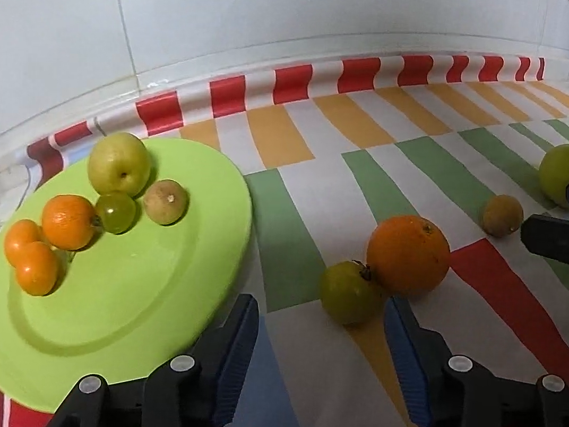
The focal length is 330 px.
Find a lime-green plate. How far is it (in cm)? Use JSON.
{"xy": [138, 283], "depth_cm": 15.9}
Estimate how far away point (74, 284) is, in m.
0.16
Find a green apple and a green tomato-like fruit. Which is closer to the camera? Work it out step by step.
Green apple: at (565, 173), depth ≈ 18.3 cm
Green tomato-like fruit: at (350, 293), depth ≈ 13.6 cm
Comparison: 13.6 < 18.3
Closer to the camera: green tomato-like fruit
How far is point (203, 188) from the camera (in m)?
0.20
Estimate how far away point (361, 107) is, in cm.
30.9
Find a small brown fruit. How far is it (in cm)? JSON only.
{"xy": [502, 215], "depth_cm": 17.4}
